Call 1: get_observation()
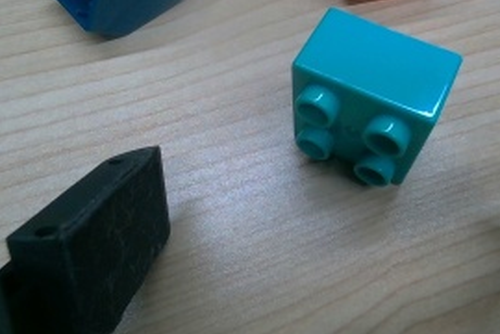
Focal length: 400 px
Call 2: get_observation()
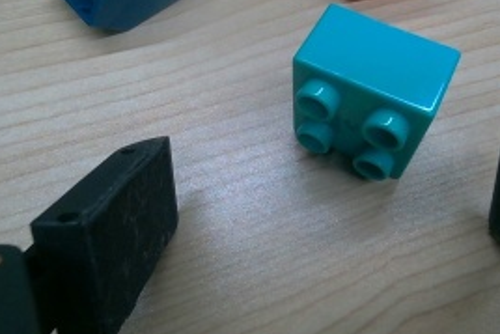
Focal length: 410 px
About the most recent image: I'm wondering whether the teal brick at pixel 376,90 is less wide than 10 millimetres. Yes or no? No.
